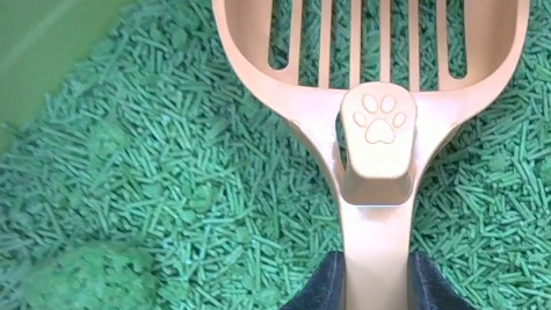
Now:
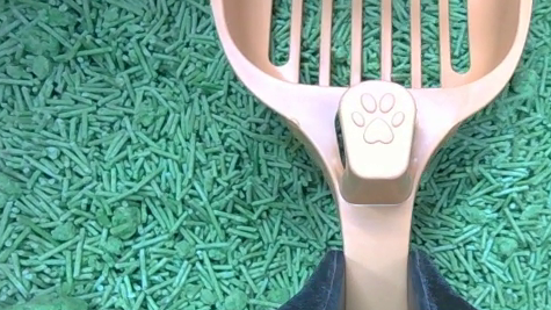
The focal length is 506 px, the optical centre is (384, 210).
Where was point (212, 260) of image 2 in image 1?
[262, 253]
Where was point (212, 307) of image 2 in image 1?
[249, 292]
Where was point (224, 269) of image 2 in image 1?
[269, 264]
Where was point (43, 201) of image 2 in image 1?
[144, 158]
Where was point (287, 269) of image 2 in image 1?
hidden
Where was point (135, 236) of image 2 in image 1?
[207, 211]
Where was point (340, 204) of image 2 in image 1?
moved
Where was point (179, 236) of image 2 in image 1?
[241, 222]
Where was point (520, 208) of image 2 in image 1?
[535, 309]
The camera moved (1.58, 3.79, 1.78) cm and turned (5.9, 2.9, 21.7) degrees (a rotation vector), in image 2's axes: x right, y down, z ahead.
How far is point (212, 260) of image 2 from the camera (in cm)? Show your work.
Match in image 1: (262, 253)
Lens distortion: small
Without the rotation = (262, 253) rotated by (-5.9, -2.9, -21.7) degrees = (268, 354)
Shift in y = 354 - 260 = 94 px
Pixels from centre = 354 - 210 = 144 px
Depth = (focal length * move down - pixels from centre * move ahead) / shift = (506 * 3.79 - 144 * 1.78) / 94 = (1917.74 - 256.32) / 94 = 1661.42 / 94 = 17.7 cm
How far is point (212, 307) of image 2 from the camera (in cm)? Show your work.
Match in image 1: (249, 292)
Lens distortion: small
Without the rotation = (249, 292) rotated by (-5.9, -2.9, -21.7) degrees = (269, 398)
Shift in y = 398 - 307 = 91 px
Pixels from centre = 398 - 210 = 188 px
Depth = (focal length * move down - pixels from centre * move ahead) / shift = (506 * 3.79 - 188 * 1.78) / 91 = (1917.74 - 334.64) / 91 = 1583.1 / 91 = 17.4 cm
